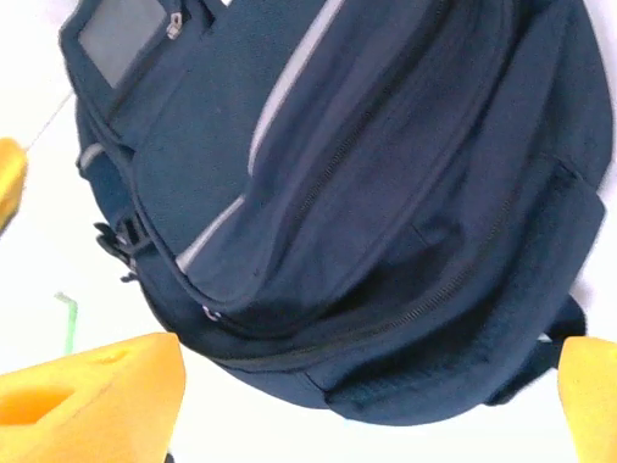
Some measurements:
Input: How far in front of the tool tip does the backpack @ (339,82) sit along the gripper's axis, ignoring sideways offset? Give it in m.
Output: 0.149 m
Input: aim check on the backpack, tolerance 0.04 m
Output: yes
